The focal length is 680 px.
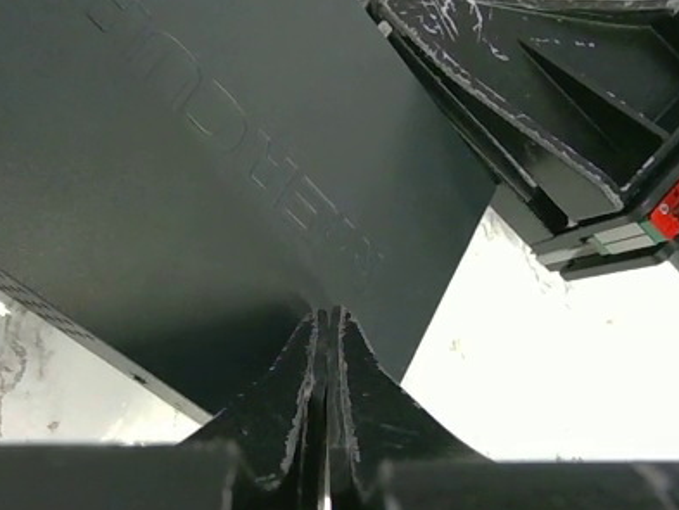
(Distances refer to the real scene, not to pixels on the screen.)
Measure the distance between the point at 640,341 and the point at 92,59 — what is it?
0.886 ft

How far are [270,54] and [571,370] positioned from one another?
0.616 feet

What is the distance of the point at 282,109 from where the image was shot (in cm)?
14.5

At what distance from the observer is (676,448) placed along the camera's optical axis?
0.33 meters

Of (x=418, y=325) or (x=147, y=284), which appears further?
(x=418, y=325)

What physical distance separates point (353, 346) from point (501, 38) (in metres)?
0.10

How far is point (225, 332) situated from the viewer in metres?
0.14

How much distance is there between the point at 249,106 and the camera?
0.14 m

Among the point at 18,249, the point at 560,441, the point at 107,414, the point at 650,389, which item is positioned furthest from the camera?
the point at 650,389

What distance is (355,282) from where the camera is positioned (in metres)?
0.16

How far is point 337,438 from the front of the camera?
0.08 meters

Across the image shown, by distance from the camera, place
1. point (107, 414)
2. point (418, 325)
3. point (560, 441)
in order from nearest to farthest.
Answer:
1. point (107, 414)
2. point (418, 325)
3. point (560, 441)

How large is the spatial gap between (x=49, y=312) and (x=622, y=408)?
25.5 cm

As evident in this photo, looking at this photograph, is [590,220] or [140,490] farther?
[590,220]

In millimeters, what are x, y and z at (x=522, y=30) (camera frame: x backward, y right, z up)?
(-179, 49, 60)

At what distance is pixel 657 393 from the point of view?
31.8 cm

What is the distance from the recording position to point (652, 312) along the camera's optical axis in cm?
31.3

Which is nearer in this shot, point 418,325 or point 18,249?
point 18,249

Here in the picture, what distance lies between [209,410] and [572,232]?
10.9 cm

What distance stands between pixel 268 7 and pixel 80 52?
4.3 centimetres

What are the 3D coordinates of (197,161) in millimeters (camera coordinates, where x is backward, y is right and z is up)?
(-132, -28, 18)

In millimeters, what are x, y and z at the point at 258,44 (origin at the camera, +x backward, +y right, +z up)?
(-140, -17, 44)

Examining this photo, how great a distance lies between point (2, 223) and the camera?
110 millimetres
